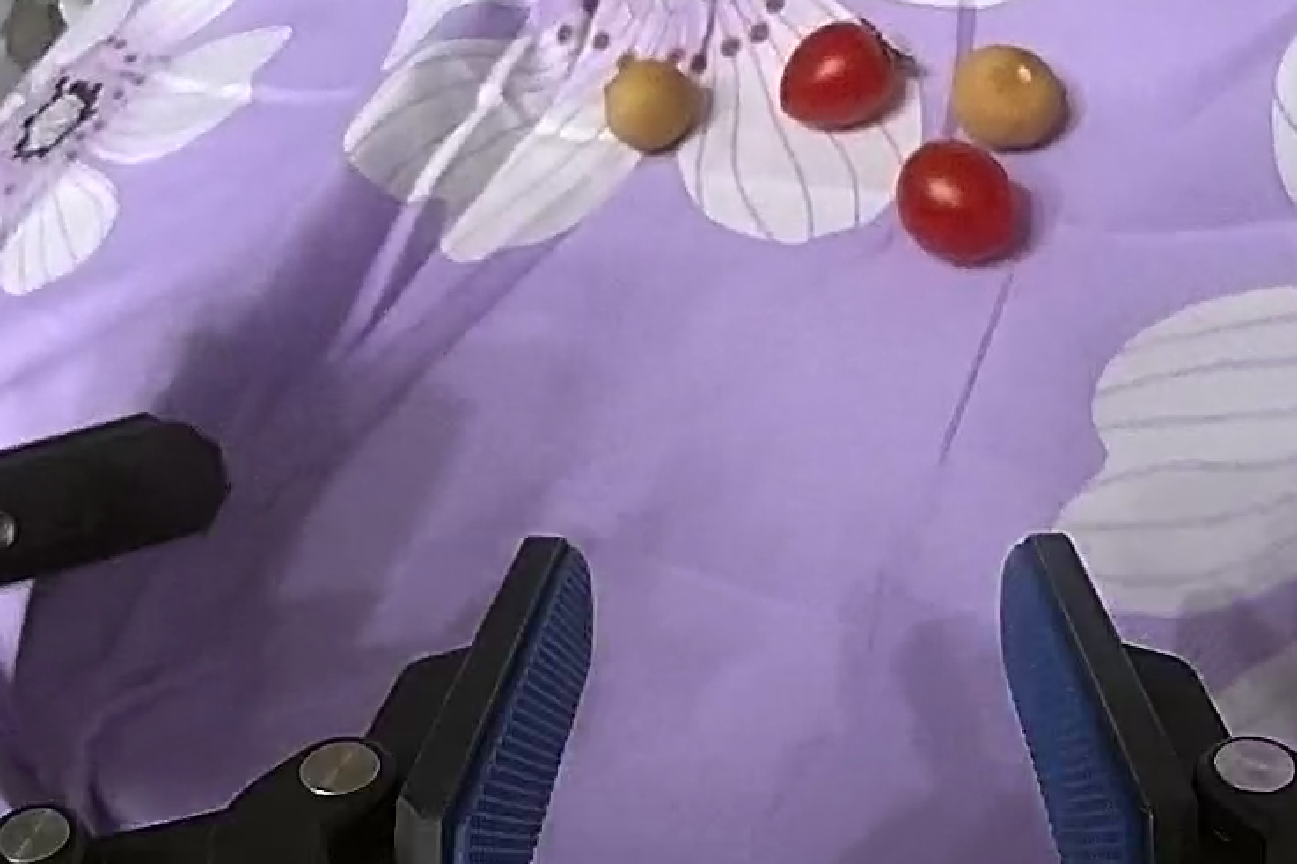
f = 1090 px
(1) If an object sitting exactly at the photo's centre swapped places with the bright tomato near [961, 206], which way would that object move, right or left?
[a] left
[b] right
Solution: b
(2) Which vertical edge of the picture, right or left, is furthest from the bright tomato near [961, 206]?
[a] left
[b] right
Solution: a
